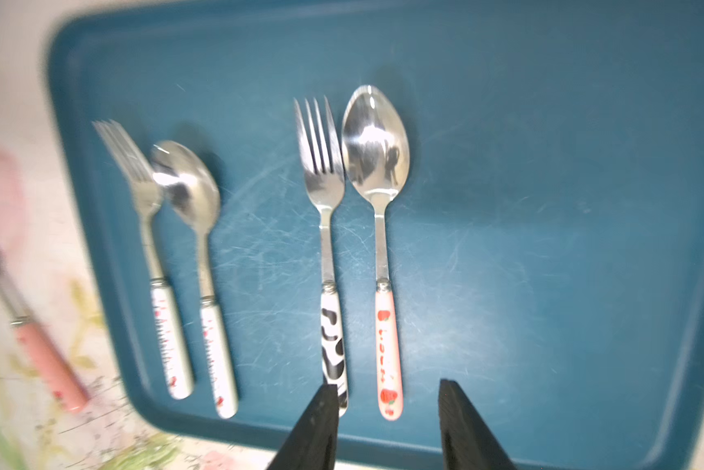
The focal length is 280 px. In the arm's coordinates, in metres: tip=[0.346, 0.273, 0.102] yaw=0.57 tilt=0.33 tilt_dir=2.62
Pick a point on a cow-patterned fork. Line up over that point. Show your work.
Cow-patterned fork: pixel (332, 341)
Where the gripper would land: (407, 305)
Error right in the picture ≈ -0.046 m
Error up in the picture ≈ -0.022 m
Picture right, in the arm's axes = (cos(yaw), sin(yaw)) = (cos(0.57), sin(0.57)) = (0.842, 0.540)
Picture up, in the arm's axes = (-sin(yaw), cos(yaw)) = (-0.540, 0.842)
Move = error right × picture right + error up × picture up = -0.046 × (0.842, 0.540) + (-0.022) × (-0.540, 0.842) = (-0.027, -0.043) m
Target = tip + move = (0.346, 0.273) + (-0.027, -0.043) = (0.319, 0.230) m
Length of the move = √((-0.027)² + (-0.043)²) = 0.051 m
Lined up to begin with (within 0.02 m)? 0.051 ≥ 0.02, so no
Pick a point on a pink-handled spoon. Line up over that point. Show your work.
Pink-handled spoon: pixel (385, 341)
Where the gripper would land: (407, 305)
Error right in the picture ≈ -0.013 m
Error up in the picture ≈ -0.020 m
Picture right, in the arm's axes = (cos(yaw), sin(yaw)) = (cos(0.57), sin(0.57)) = (0.842, 0.540)
Picture up, in the arm's axes = (-sin(yaw), cos(yaw)) = (-0.540, 0.842)
Move = error right × picture right + error up × picture up = -0.013 × (0.842, 0.540) + (-0.020) × (-0.540, 0.842) = (0.000, -0.024) m
Target = tip + move = (0.346, 0.273) + (0.000, -0.024) = (0.346, 0.249) m
Length of the move = √(0.000² + (-0.024)²) = 0.024 m
Lined up to begin with (within 0.02 m)? 0.024 ≥ 0.02, so no
